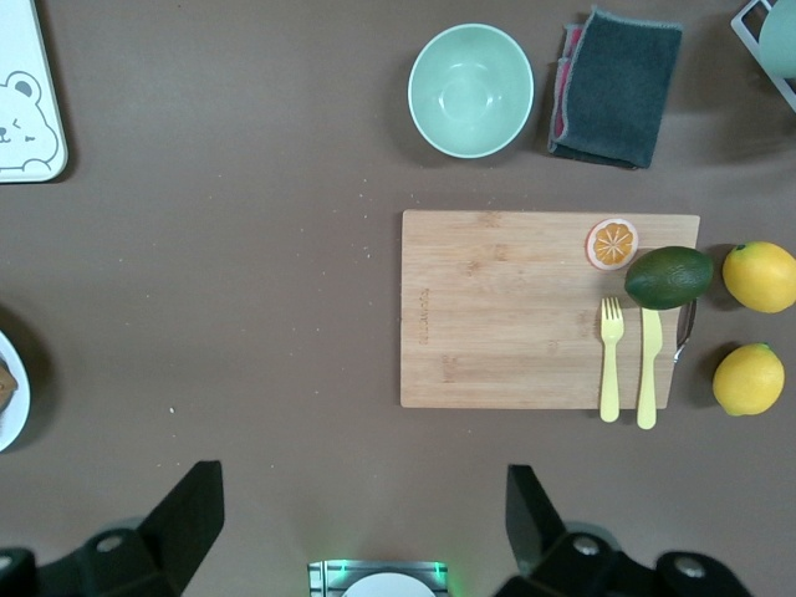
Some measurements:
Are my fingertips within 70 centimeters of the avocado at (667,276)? yes
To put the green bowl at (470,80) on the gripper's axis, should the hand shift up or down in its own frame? up
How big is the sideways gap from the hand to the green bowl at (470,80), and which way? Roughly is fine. right 9 centimeters
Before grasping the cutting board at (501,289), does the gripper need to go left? no
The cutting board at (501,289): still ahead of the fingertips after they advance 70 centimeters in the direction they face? no
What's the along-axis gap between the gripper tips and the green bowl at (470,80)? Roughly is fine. 35 centimeters
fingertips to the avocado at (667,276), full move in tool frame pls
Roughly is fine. right 28 centimeters; up 5 centimeters; forward 33 centimeters
